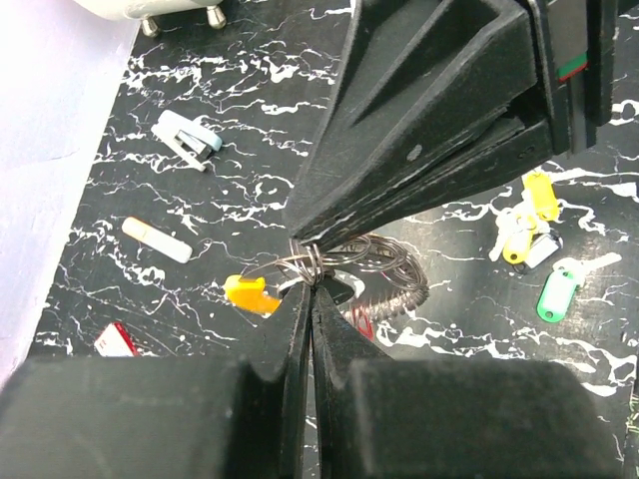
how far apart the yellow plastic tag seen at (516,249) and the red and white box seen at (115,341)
around 476 mm
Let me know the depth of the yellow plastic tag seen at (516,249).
around 364 mm
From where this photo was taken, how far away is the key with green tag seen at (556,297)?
around 345 mm
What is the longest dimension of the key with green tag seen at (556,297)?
around 49 mm
